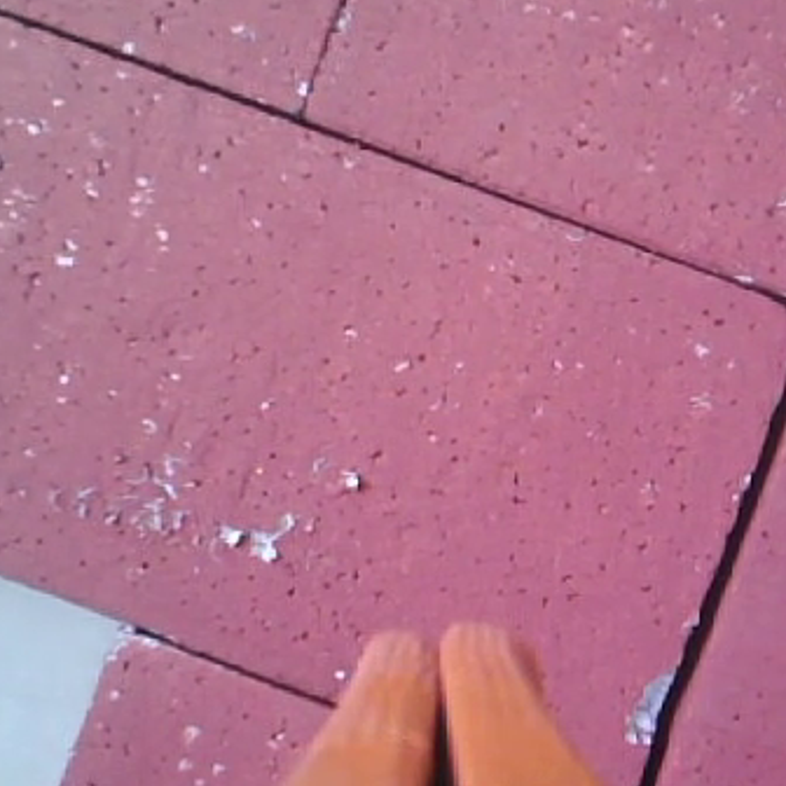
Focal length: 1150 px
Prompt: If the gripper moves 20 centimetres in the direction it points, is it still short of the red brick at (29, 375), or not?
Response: No

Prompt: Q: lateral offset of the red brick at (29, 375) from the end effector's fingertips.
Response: 9.4 centimetres left

